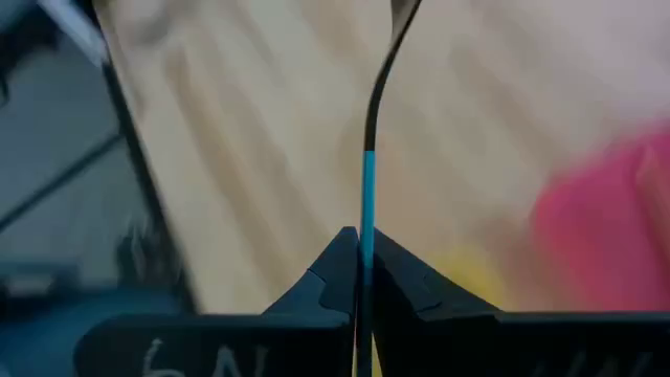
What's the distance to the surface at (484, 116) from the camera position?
28.1 cm

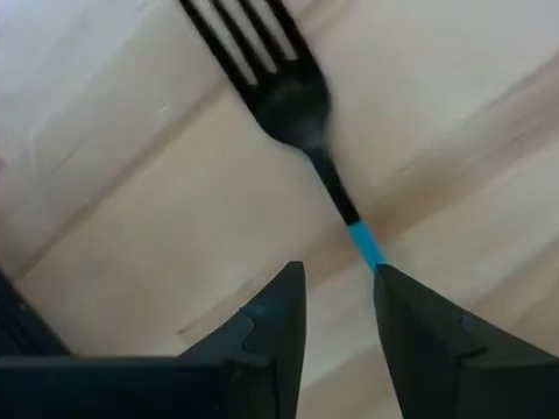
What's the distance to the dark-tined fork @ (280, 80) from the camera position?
11.5 cm

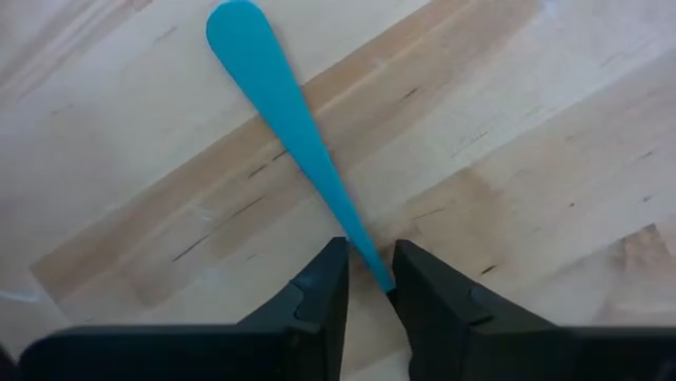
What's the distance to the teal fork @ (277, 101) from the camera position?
8.7 cm

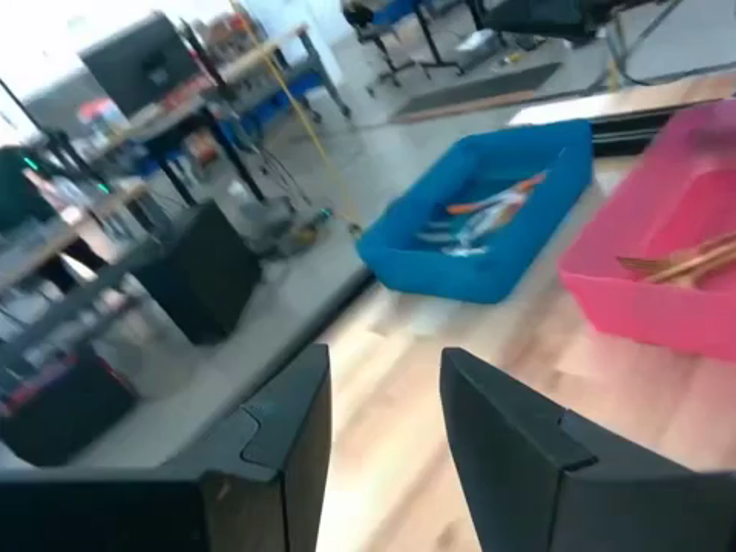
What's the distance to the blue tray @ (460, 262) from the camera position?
47.0 cm

